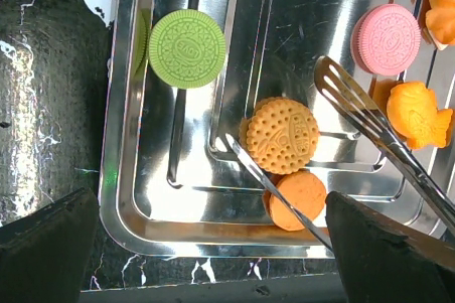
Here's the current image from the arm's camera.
The real width of the round cookie at column 283, row 134 is roughly 4.6cm.
From the viewpoint of this photo, the round cookie at column 283, row 134 is 24.4cm away.
